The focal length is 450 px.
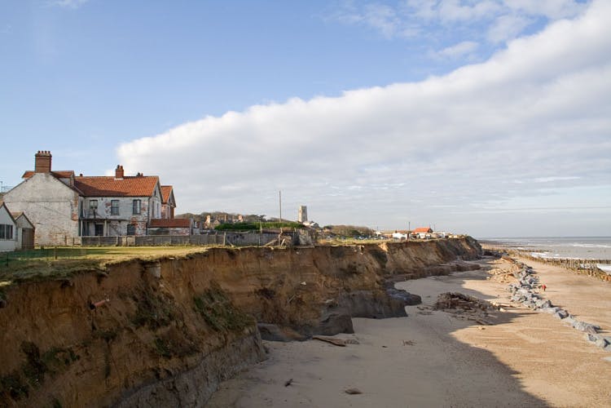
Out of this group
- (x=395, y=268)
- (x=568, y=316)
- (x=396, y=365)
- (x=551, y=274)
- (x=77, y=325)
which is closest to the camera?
(x=77, y=325)

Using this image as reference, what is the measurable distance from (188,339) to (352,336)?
34.4ft

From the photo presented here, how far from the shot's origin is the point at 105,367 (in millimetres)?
10547

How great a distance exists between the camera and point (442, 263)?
66000 mm

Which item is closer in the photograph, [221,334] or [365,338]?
[221,334]

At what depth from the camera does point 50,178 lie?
37.6m

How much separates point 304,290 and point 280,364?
6827mm

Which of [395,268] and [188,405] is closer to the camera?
[188,405]

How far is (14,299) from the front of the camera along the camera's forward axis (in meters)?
9.37

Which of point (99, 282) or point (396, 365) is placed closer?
point (99, 282)

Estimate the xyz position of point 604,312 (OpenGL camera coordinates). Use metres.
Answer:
(21.68, -7.84, -32.66)

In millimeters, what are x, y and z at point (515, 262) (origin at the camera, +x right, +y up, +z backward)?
(37195, -10328, -79750)

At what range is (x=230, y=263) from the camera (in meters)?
21.2

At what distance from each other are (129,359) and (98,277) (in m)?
2.32

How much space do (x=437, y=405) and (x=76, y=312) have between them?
10835mm

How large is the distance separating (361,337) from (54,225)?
2856 centimetres

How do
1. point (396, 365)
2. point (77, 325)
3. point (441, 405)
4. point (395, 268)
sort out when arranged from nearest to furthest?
point (77, 325) < point (441, 405) < point (396, 365) < point (395, 268)

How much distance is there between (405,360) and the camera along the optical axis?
18.9m

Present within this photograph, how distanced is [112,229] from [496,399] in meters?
35.5

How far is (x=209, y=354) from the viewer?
14.6 metres

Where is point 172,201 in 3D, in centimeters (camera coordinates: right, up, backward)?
(-1587, 24, -5359)

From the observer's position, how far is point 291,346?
19766 mm

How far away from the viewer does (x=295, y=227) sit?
54.8 metres
